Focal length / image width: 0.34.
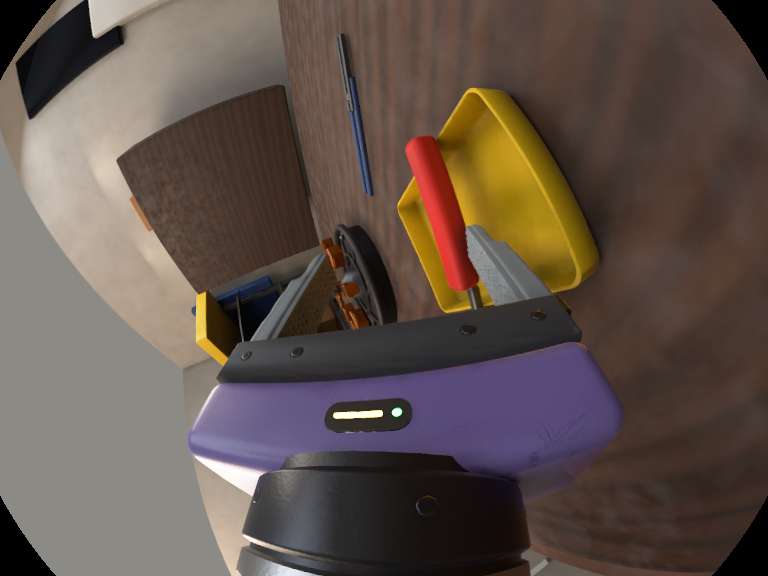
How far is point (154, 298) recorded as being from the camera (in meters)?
1.61

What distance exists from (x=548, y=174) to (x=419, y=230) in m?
0.18

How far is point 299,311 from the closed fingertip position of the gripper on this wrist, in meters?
0.08

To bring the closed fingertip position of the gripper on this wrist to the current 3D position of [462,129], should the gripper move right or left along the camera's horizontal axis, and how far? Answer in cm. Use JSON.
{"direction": "right", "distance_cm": 4.7}

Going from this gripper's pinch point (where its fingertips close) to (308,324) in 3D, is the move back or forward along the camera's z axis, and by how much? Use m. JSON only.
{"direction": "back", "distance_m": 0.048}

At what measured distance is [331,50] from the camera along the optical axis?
1.042 ft

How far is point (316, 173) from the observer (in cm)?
83.9

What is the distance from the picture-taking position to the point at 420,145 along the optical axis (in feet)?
0.54

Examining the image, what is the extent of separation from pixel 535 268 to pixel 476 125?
113 millimetres

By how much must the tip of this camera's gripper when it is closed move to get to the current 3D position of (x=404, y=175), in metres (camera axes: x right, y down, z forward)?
(0.015, -0.113, 0.115)

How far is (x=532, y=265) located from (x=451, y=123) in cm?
11.5

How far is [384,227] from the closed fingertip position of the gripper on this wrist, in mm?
261

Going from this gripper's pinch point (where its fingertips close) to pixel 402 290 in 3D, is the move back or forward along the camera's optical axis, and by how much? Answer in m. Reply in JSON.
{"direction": "forward", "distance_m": 0.285}

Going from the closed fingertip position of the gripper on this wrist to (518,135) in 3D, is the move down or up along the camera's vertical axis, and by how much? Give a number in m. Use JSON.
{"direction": "up", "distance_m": 0.058}

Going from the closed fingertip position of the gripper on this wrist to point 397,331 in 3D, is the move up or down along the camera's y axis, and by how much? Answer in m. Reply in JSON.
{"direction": "down", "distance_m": 0.036}

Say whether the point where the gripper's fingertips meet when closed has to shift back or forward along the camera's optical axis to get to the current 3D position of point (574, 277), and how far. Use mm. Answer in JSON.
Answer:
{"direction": "back", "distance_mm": 61}

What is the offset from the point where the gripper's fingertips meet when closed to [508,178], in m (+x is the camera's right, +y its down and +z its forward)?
(0.076, -0.052, -0.026)

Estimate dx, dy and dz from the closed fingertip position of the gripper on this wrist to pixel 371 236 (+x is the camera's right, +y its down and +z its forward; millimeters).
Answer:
(-35, -79, 336)

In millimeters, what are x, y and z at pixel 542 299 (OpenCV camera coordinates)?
(47, 3, 69)

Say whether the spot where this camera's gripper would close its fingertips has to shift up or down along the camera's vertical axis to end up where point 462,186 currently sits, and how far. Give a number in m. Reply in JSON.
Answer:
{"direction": "up", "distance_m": 0.064}
